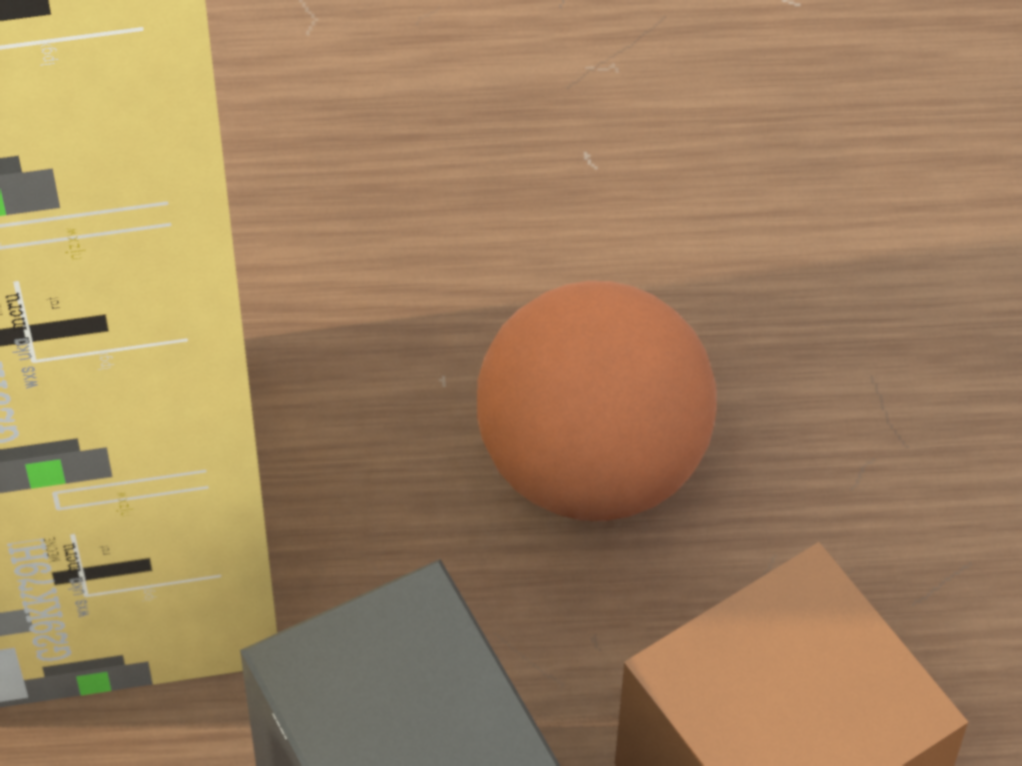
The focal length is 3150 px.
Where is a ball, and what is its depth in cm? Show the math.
Location: (596, 401)
Opposite edges: (477, 401), (716, 401)
Size in pixels = 716 - 477 = 239 px
Actual size: about 4.2 cm
Depth = focal length * actual size / size in pixels = 3150 * 4.2 / 239 = 55.4 cm
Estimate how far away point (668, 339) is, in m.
0.547
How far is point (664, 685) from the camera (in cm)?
51.1
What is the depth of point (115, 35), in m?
0.398
